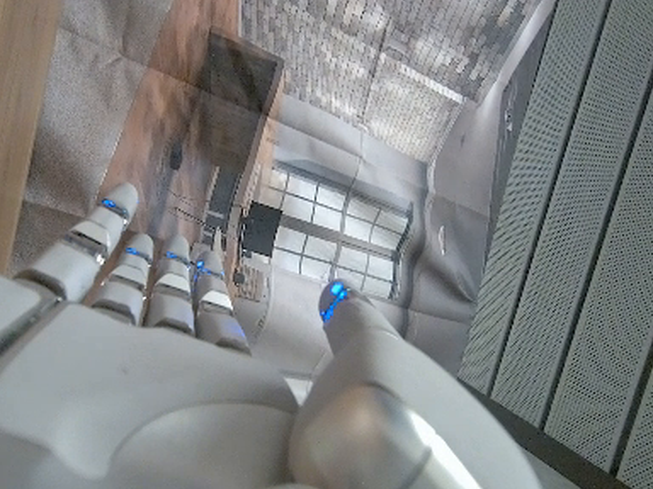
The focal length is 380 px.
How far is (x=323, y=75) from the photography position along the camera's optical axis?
61.6 centimetres

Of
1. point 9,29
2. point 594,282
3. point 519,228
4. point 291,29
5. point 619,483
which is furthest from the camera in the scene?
point 519,228

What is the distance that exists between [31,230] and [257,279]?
329mm

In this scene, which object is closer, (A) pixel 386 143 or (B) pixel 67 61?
(B) pixel 67 61

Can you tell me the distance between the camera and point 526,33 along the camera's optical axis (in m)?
0.809

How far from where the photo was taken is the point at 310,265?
0.654m

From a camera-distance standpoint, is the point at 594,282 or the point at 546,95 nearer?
the point at 594,282

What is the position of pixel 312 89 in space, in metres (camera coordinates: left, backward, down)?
(0.027, -0.605, -0.229)

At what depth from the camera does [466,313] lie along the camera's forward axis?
0.828m

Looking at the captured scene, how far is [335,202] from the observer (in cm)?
66.0

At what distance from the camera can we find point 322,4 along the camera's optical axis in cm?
60.3

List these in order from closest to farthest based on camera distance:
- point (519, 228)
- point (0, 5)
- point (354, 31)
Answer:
point (0, 5)
point (354, 31)
point (519, 228)

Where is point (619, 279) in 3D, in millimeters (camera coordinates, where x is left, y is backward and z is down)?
(-839, -1338, 93)

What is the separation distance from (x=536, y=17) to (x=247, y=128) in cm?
61.4

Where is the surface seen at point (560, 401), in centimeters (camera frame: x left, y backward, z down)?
(-71.4, -140.0, 46.0)

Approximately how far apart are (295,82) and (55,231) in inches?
16.15

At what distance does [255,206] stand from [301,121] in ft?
0.475

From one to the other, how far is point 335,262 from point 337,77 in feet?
0.937

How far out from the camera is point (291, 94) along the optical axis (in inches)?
23.07

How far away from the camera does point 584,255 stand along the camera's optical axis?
1432 millimetres

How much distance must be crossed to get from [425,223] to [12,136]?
652 millimetres

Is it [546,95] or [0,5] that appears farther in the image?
[546,95]

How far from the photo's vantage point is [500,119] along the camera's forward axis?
0.805 meters
